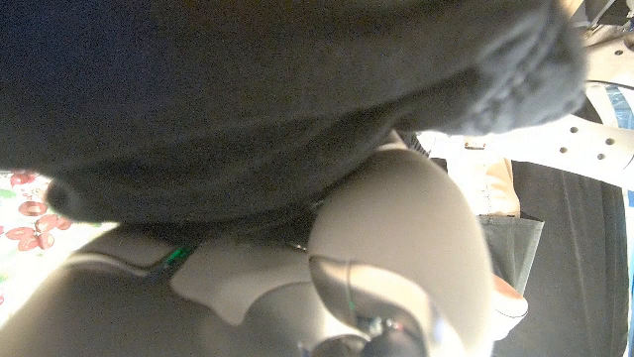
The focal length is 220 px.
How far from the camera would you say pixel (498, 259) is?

1.20 m.

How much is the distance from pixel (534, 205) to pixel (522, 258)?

0.39 m.

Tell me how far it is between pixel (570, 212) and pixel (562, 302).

0.49 m.

